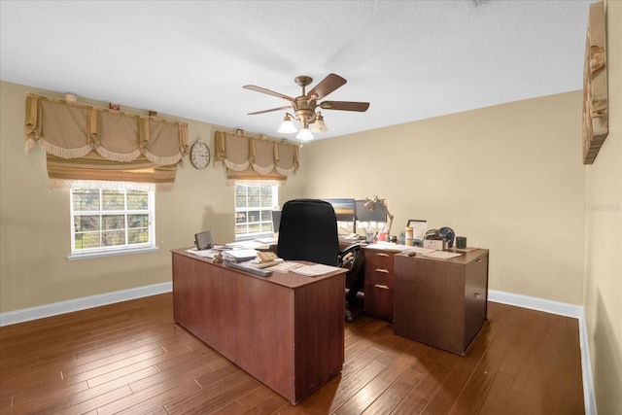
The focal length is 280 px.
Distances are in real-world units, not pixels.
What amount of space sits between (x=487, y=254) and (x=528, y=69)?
5.68 feet

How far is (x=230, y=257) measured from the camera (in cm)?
212

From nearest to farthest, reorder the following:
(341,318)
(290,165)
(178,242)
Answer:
(341,318) → (178,242) → (290,165)

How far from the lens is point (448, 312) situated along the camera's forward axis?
2279 millimetres

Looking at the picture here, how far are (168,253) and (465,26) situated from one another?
13.5 feet

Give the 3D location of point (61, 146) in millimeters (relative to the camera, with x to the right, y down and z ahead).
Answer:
(-2647, -650, 3006)

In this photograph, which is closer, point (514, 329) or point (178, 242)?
point (514, 329)

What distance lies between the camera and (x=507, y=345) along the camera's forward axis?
7.97 ft

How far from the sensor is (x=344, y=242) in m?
3.38

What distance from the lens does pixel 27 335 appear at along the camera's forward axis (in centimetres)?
261

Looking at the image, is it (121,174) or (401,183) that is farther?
(401,183)

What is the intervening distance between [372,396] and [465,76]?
281cm

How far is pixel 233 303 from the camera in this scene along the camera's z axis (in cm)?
209

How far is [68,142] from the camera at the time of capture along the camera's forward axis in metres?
3.04

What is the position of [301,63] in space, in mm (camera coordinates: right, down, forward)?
(-78, -1221, 2404)

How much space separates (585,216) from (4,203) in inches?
228

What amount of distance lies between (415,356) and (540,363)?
93 centimetres

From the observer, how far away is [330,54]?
7.43ft

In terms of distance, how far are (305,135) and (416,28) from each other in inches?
46.8

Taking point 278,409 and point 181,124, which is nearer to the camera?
point 278,409

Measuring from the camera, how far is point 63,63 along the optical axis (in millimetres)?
2426

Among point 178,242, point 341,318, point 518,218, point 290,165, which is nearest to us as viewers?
point 341,318

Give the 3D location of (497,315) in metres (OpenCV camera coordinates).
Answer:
(2.02, 1.17, 3.08)
